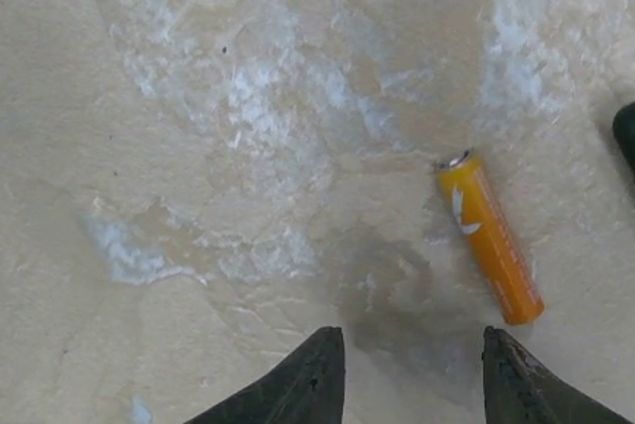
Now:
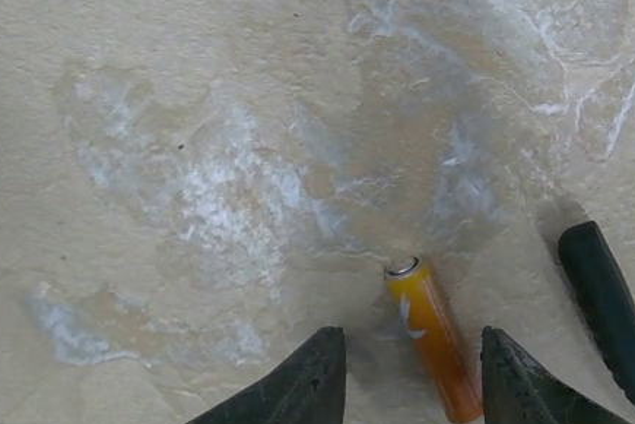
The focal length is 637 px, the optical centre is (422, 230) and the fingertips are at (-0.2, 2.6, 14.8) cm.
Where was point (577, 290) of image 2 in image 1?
out of view
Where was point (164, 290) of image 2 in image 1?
[214, 202]
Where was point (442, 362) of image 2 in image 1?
[498, 260]
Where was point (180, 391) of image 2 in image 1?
[235, 307]
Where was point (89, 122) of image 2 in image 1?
[133, 29]
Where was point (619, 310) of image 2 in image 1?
out of view
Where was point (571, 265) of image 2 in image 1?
[629, 145]
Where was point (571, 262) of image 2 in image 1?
[629, 142]
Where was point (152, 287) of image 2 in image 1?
[203, 199]
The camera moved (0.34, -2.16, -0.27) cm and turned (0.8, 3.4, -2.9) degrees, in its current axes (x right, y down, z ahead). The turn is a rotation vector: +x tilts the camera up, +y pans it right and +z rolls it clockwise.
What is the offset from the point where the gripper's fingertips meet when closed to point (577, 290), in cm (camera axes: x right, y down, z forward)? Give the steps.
Same point in image 1: out of view, so can't triangulate
Depth by eye: about 13.8 cm
Right of the camera = (x - centre x) * depth / focal length = (577 - 422) * 13.8 / 637 = 3.4 cm
Down from the camera = (y - centre y) * depth / focal length = (290 - 230) * 13.8 / 637 = 1.3 cm
From the fingertips = (right, down, depth) - fingertips = (3.4, 1.3, 13.8) - (-0.2, 2.6, 14.8) = (3.6, -1.3, -1.0) cm
If I closed now, would that point be between the fingertips? maybe
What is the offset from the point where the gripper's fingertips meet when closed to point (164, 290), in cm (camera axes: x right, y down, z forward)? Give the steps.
Same point in image 1: (214, 202)
Lens distortion: small
Corrected for the turn = (214, 202) rotated by (-0.8, -3.4, 2.9) degrees = (173, 199)
Shift in y = 199 - 290 = -91 px
Pixels from centre = 199 - 230 = -31 px
Depth = (focal length * move down - pixels from centre * move ahead) / shift = (637 * (-2.16) - (-31) * (-0.27)) / (-91) = (-1375.92 - 8.37) / (-91) = -1384.29 / (-91) = 15.2 cm
Right of the camera = (x - centre x) * depth / focal length = (164 - 422) * 15.2 / 637 = -6.2 cm
Down from the camera = (y - centre y) * depth / focal length = (290 - 230) * 15.2 / 637 = 1.4 cm
From the fingertips = (right, down, depth) - fingertips = (-6.2, 1.4, 15.2) - (-0.2, 2.6, 14.8) = (-6.0, -1.2, 0.4) cm
If I closed now, would that point be between the fingertips? no
